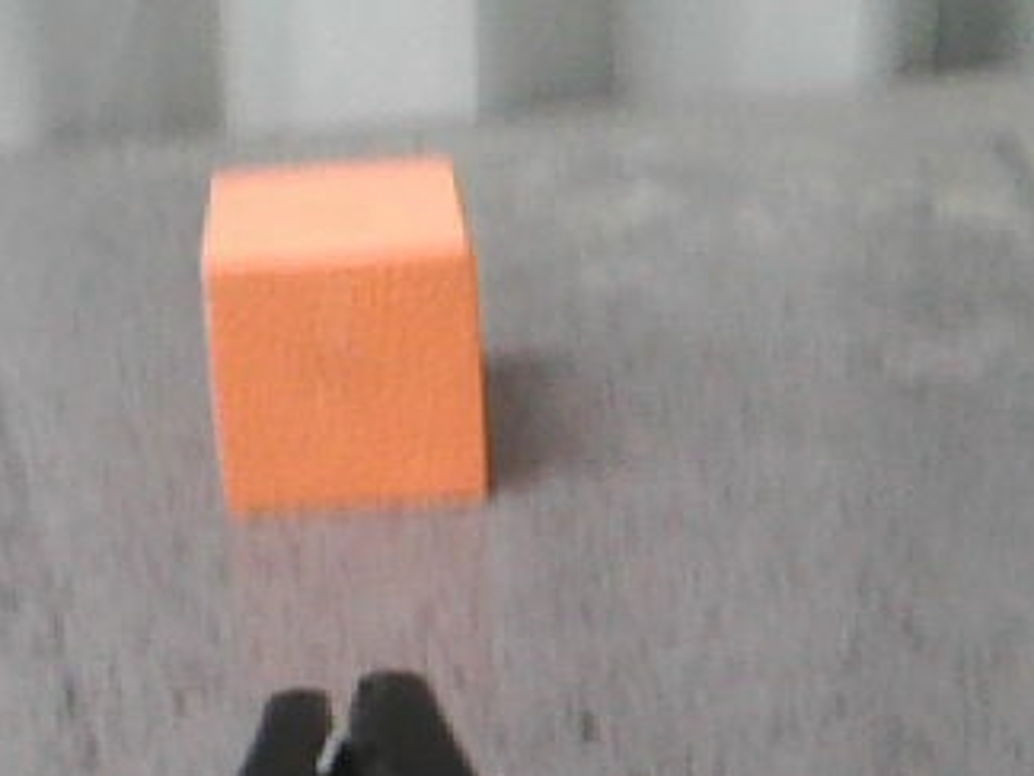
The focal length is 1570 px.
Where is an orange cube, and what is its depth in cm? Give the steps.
Position in the image: (339, 273)
Edge pixels: (213, 342), (478, 326)
Span in the image = √((478 - 213)² + (342 - 326)²) = 265 px
Real span ≈ 5.7 cm
Depth = focal length · real span / span in the image = 1570 · 5.7 / 265 = 33.8 cm
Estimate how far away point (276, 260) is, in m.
0.33
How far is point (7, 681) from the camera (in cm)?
30.3
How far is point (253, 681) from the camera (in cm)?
29.7
